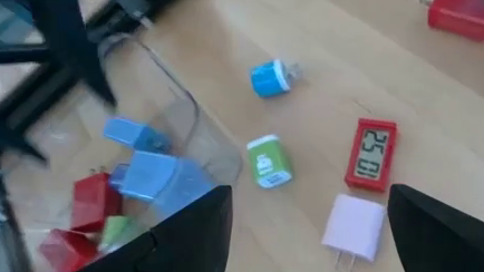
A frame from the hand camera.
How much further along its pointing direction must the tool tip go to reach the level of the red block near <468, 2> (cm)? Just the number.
25.8
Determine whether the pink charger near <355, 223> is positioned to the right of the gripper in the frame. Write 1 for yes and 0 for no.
1
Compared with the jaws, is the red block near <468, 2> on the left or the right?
right
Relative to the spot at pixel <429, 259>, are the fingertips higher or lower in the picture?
higher
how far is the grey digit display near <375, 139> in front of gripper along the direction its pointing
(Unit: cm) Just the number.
21.0
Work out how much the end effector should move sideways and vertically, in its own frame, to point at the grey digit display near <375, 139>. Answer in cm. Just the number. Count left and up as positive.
(-7.4, -5.9)
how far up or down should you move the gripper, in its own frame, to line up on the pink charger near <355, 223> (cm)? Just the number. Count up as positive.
-11.0
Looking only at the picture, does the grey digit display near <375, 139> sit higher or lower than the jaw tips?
higher
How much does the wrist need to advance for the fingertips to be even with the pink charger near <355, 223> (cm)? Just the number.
15.3
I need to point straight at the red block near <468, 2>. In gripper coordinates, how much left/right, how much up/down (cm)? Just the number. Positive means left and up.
(-16.2, 5.8)
